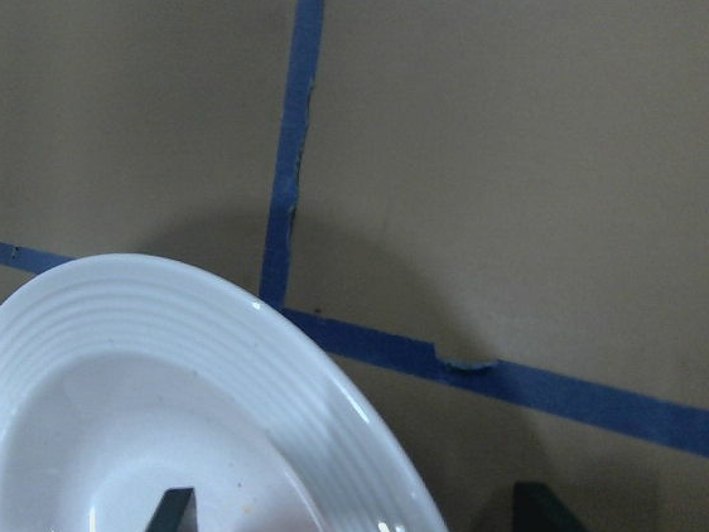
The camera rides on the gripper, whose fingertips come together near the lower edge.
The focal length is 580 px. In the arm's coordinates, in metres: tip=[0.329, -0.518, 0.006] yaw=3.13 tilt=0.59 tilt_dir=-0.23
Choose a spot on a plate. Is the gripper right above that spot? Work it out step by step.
Plate: pixel (130, 376)
Where the gripper would land: (352, 508)
Gap right in the picture ≈ -0.069 m
Gap up in the picture ≈ 0.035 m
Picture right, in the arm's axes = (cos(yaw), sin(yaw)) = (cos(3.13), sin(3.13)) = (-1.000, 0.012)
Picture up, in the arm's axes = (-sin(yaw), cos(yaw)) = (-0.012, -1.000)
Move = gap right * picture right + gap up * picture up = -0.069 * (-1.000, 0.012) + 0.035 * (-0.012, -1.000) = (0.069, -0.036) m
Goal = tip + move = (0.329, -0.518) + (0.069, -0.036) = (0.398, -0.554) m
Length of the move = sqrt(0.069^2 + (-0.036)^2) = 0.078 m
Lined up (within 0.02 m)? 0.078 >= 0.02, so no
